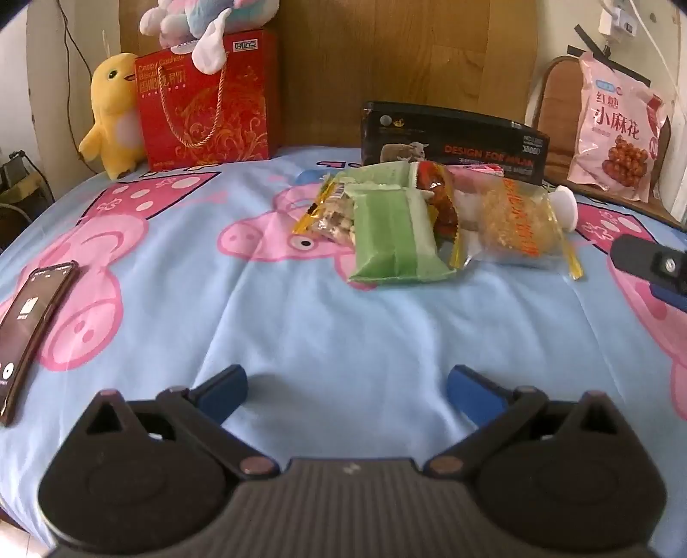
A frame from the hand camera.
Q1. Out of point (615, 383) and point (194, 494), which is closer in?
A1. point (194, 494)

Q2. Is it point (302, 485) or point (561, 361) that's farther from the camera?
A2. point (561, 361)

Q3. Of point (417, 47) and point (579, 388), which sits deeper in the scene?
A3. point (417, 47)

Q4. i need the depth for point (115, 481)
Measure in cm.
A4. approx. 4.2 cm

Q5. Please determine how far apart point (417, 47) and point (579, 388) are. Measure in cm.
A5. approx. 55.5 cm

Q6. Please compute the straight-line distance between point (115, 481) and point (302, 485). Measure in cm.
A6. approx. 3.9 cm

